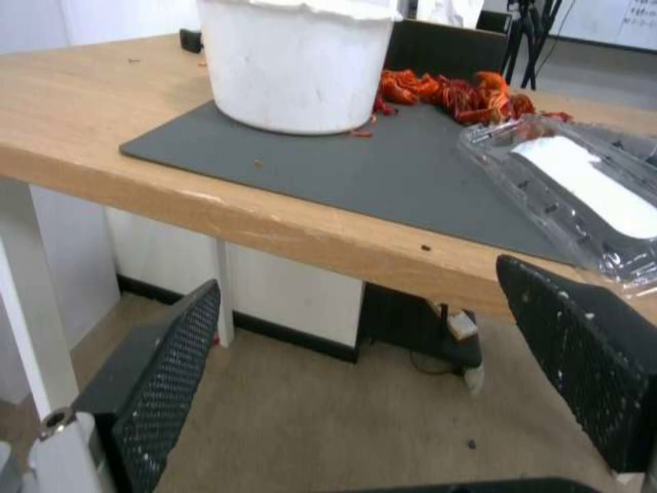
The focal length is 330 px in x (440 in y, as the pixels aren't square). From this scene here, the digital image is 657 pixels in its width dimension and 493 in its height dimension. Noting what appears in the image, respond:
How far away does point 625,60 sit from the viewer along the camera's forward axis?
2.207m

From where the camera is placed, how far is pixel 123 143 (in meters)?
0.272

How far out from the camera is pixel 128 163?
0.251 meters

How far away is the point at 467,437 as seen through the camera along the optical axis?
100.0 cm

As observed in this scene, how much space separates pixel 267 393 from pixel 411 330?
514 mm

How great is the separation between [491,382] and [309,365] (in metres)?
0.632

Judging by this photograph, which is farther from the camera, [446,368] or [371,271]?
[446,368]

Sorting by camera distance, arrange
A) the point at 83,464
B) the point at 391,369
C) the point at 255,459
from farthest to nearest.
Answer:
the point at 391,369 → the point at 255,459 → the point at 83,464

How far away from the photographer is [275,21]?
10.95 inches

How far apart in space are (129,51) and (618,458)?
2.229 ft

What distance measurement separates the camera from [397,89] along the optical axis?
0.472 metres

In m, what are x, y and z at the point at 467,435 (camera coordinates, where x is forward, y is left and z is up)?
(1.004, -0.423, -0.416)

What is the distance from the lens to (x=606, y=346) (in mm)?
72

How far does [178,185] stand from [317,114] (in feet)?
0.477

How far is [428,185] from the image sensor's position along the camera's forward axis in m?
0.280

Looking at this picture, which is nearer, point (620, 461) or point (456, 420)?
point (620, 461)

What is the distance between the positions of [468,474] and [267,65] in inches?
38.18

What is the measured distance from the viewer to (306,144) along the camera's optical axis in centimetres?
31.9

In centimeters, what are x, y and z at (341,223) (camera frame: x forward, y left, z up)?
(22.4, -0.9, 1.4)

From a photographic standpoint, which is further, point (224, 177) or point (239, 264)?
point (239, 264)

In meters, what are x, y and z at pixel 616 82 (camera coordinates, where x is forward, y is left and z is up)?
(2.268, -1.988, 0.874)

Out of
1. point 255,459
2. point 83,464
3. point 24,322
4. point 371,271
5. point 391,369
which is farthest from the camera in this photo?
point 391,369

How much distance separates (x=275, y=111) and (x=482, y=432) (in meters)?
1.012
